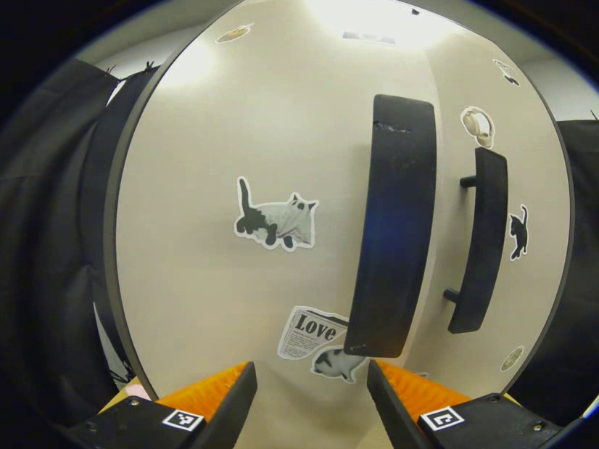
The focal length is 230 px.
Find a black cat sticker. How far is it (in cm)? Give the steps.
Position in the image: (275, 223)
Edges: (240, 208), (314, 230)
Size in pixels = √((314 − 240)² + (230 − 208)²) = 77 px
Real size ≈ 4.8 cm
Depth = focal length × real size / size in pixels = 230 × 4.8 / 77 = 14.3 cm
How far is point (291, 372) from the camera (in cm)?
15.7
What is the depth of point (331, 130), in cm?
12.3
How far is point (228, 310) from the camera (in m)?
0.147
